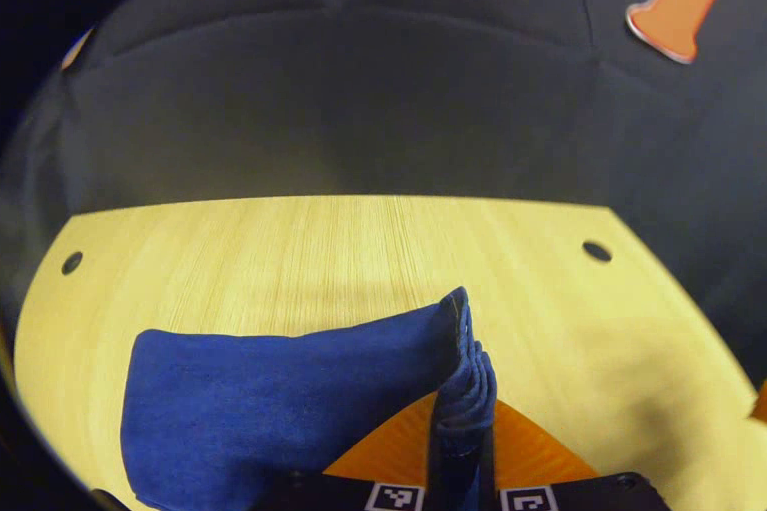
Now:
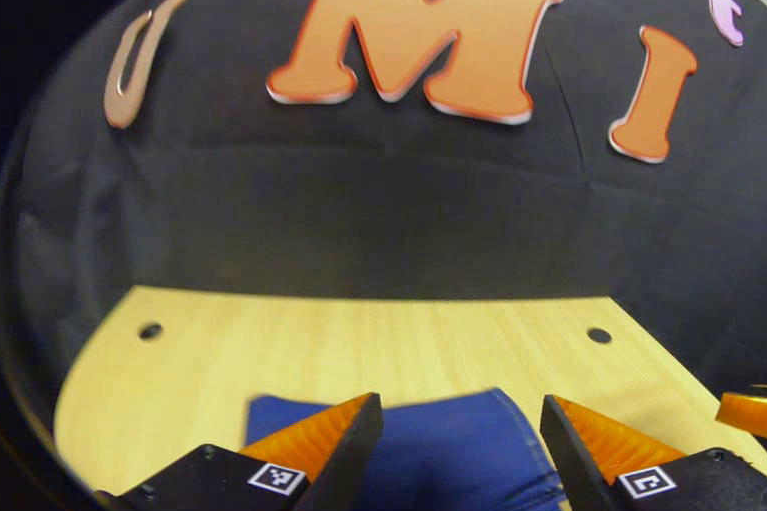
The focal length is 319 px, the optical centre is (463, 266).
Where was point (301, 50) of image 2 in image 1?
out of view
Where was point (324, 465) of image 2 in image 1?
on the gripper
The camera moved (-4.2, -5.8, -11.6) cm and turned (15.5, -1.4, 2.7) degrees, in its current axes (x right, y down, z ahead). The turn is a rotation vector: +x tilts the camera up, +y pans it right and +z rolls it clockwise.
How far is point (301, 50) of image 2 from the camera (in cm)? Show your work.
Match in image 1: out of view, so can't triangulate
Depth by eye ≈ 26.6 cm
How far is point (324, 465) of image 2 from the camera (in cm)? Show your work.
Match in image 1: it moves with the camera, so can't triangulate
Depth by eye ≈ 8.1 cm
